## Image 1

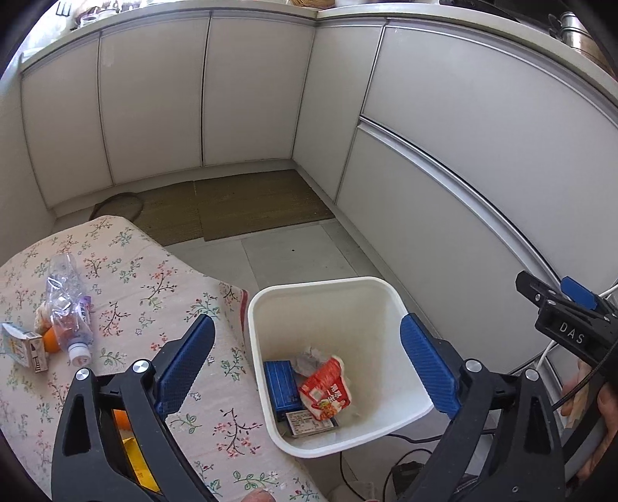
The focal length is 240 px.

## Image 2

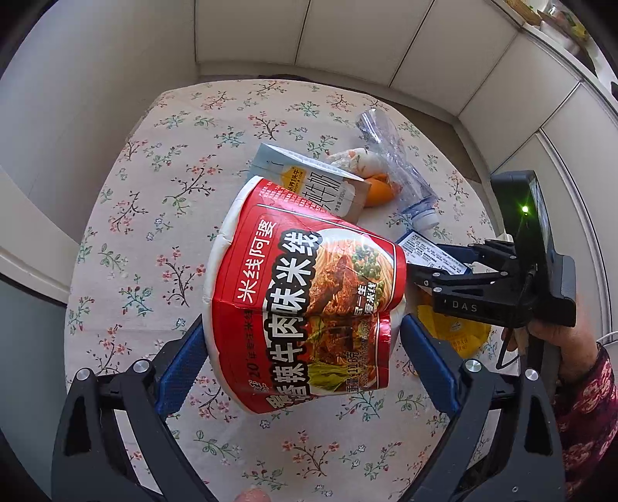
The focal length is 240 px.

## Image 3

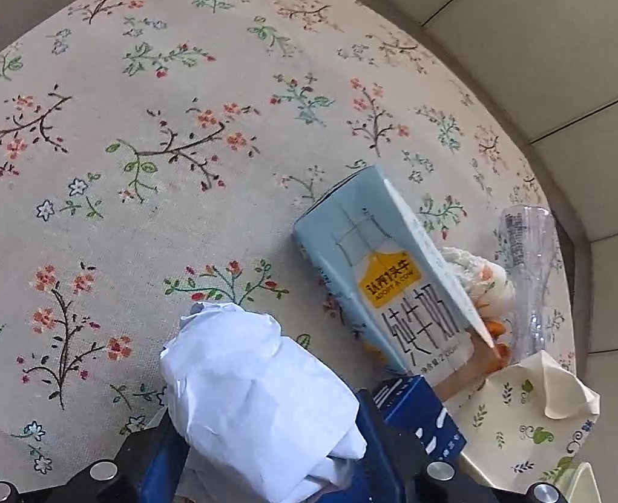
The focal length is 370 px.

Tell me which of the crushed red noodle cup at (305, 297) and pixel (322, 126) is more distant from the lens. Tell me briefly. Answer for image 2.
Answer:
Pixel (322, 126) lies farther out.
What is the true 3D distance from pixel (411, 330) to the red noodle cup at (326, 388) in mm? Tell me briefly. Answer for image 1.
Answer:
About 348 mm, straight-line.
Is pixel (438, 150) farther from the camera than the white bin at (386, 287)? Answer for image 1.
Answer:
Yes
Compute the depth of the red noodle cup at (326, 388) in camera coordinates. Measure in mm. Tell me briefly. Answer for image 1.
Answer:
The red noodle cup at (326, 388) sits about 377 mm away.
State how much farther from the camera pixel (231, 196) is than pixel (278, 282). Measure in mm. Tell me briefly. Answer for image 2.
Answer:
Close to 157 mm.
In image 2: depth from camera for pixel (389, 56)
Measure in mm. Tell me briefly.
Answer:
Around 648 mm.
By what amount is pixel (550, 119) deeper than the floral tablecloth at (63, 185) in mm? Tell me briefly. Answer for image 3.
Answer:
606 mm farther.
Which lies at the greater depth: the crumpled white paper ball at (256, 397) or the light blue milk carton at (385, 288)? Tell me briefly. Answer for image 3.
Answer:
The light blue milk carton is more distant.
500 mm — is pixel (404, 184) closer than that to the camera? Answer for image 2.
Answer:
Yes
